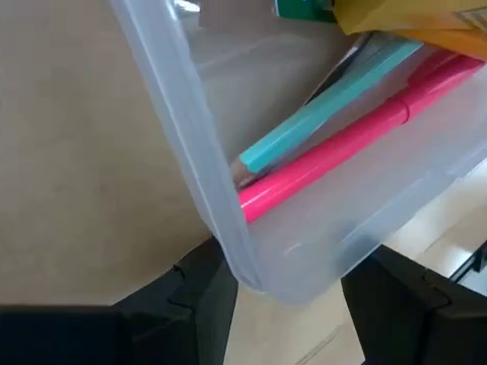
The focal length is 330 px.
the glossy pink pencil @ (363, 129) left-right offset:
right by 2 centimetres
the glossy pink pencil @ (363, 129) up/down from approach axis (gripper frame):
up by 4 centimetres
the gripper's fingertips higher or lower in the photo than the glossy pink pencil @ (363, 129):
lower
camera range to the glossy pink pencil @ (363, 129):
10 centimetres
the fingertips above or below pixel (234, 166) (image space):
below
